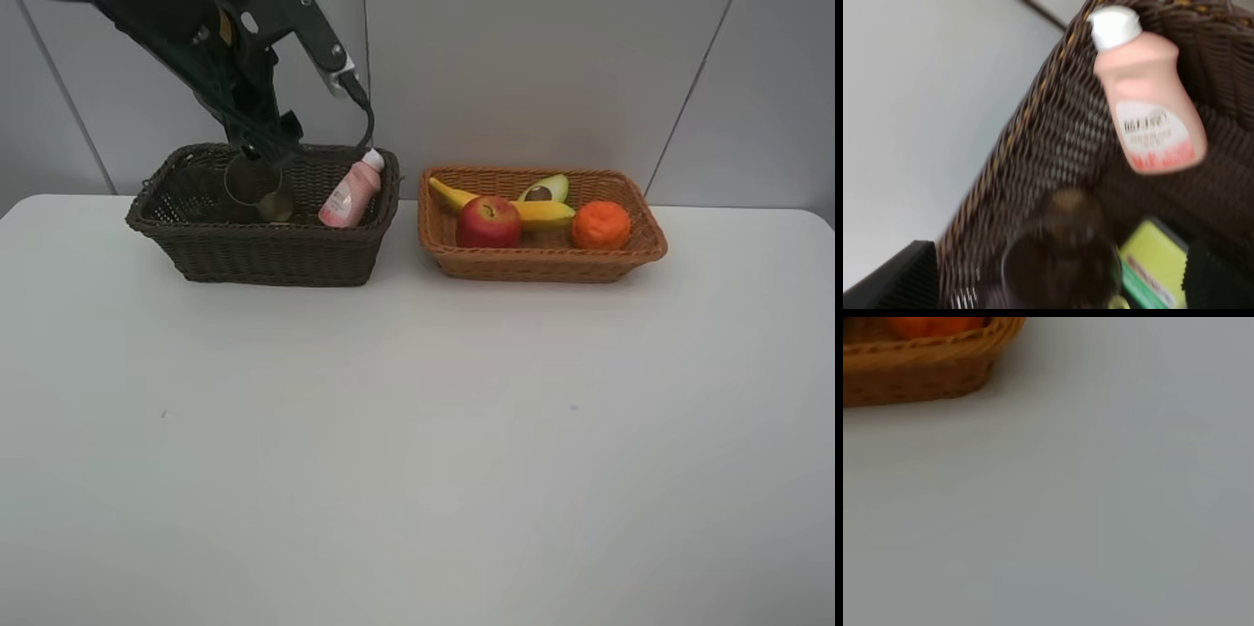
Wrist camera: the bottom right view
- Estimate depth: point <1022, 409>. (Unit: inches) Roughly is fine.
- 21 inches.
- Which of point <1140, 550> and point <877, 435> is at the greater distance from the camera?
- Point <877, 435>.
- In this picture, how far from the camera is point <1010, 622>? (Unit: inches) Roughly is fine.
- 17 inches.
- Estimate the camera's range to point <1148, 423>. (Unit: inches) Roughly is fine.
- 20 inches.
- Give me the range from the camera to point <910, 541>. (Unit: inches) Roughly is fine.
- 18 inches.
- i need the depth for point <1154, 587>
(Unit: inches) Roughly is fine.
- 17 inches.
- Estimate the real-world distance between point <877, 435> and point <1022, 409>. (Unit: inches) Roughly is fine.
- 4 inches.
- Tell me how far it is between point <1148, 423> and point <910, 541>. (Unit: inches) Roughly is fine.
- 7 inches.
